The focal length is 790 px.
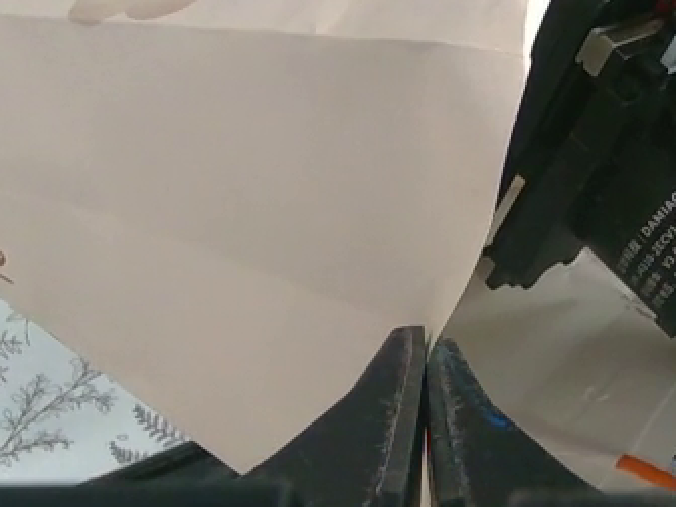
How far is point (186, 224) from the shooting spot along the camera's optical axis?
193mm

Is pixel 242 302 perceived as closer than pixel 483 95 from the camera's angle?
No

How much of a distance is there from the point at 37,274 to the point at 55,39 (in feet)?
0.305

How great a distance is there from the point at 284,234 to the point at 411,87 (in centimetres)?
4.9

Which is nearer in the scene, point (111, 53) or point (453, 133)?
point (453, 133)

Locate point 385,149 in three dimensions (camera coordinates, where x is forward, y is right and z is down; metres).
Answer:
(0.142, 0.009, -0.019)

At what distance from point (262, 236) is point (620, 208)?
0.291ft

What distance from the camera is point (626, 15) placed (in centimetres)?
17.4

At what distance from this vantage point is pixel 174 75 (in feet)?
0.584

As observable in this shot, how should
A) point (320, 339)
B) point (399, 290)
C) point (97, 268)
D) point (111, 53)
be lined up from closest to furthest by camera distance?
point (399, 290) < point (320, 339) < point (111, 53) < point (97, 268)

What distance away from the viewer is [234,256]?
0.184 m

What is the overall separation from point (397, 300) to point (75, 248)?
0.126m

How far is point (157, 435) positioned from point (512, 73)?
1.079 feet

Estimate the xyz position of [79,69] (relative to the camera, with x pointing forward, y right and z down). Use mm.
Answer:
(203, -63, -45)

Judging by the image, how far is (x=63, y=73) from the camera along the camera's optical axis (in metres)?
0.209

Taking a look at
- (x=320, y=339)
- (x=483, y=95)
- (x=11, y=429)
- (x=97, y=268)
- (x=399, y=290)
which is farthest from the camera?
(x=11, y=429)

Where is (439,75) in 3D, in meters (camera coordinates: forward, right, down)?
(0.128, 0.017, -0.029)

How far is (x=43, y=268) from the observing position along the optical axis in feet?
0.865

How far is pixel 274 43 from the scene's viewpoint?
0.153m

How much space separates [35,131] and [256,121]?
0.313 ft

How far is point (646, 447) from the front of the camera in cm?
19.3

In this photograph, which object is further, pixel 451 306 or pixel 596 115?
pixel 596 115

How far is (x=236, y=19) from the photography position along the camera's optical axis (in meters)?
0.161
